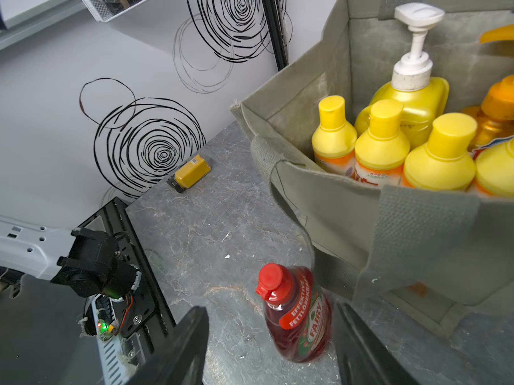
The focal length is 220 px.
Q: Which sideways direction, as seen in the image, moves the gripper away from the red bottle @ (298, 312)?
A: left
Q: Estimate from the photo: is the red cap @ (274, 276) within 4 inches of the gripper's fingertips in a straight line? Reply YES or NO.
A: YES
